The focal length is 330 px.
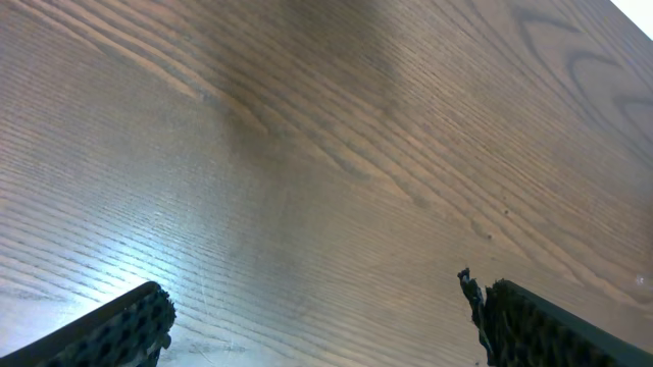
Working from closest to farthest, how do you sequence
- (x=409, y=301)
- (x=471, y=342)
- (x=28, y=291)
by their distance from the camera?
(x=28, y=291) < (x=409, y=301) < (x=471, y=342)

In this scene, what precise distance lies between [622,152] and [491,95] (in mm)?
237

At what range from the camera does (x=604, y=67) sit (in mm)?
423

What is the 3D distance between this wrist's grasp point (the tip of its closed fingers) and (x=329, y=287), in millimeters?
226

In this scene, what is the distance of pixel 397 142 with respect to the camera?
32.9cm

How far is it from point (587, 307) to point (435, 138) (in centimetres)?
32.4

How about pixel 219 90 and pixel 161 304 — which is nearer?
pixel 161 304

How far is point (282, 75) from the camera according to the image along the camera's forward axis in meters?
0.289

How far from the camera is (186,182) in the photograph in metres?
0.267

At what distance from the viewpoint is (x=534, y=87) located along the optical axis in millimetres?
385

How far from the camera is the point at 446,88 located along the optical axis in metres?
0.345

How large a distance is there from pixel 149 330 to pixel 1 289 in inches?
9.39

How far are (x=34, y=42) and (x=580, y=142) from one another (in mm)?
558

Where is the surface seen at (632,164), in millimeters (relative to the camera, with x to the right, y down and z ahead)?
(415, -27, 449)

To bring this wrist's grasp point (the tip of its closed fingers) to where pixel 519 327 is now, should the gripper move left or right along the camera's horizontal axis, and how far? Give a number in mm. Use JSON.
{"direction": "right", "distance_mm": 46}

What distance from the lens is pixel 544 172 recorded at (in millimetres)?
396

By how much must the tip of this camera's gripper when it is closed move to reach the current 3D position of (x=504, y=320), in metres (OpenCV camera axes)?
(0.046, 0.001, -0.012)

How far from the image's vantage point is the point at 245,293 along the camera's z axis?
28.7cm

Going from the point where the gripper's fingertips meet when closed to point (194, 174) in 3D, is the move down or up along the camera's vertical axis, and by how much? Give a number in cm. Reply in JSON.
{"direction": "up", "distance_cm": 4.1}

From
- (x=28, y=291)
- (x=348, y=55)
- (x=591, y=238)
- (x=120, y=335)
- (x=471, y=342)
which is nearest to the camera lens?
(x=120, y=335)

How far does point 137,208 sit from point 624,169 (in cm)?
58.3

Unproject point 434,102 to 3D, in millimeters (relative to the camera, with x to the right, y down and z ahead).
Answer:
(108, -84, 341)

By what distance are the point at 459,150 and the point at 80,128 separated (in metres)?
0.342

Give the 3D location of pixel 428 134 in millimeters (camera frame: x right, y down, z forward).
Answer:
(101, -52, 340)

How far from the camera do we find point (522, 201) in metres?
0.387

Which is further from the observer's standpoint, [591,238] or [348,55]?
[591,238]
